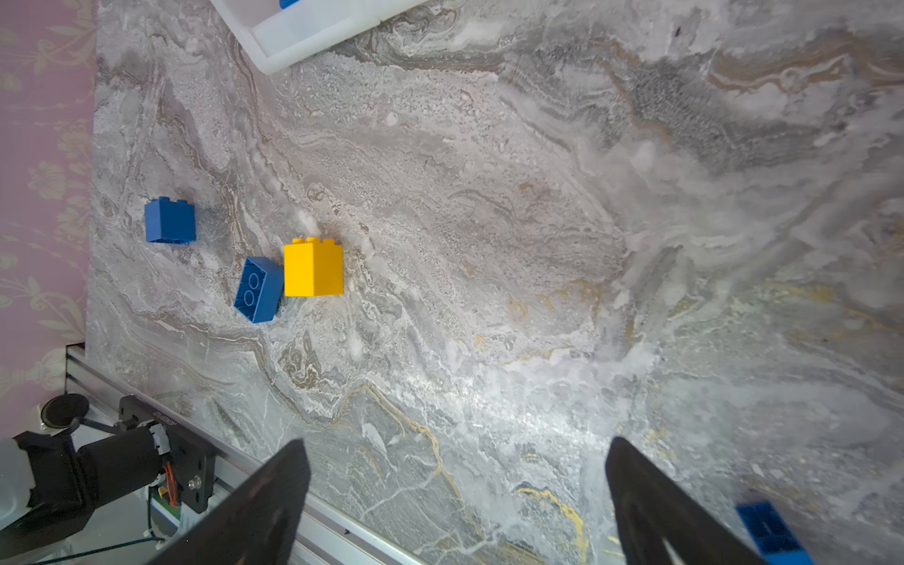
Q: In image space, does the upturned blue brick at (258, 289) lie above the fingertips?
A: Yes.
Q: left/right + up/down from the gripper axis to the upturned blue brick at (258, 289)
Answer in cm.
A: 17.5 cm left / 5.2 cm down.
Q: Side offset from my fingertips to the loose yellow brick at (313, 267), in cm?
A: 10.4 cm left.
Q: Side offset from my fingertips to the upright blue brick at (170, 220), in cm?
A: 30.1 cm left.
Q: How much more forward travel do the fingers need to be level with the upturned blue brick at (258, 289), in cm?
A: 19.1 cm.
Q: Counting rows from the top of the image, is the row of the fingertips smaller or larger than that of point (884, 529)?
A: Smaller.
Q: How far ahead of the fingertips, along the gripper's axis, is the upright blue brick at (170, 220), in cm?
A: 26.9 cm.
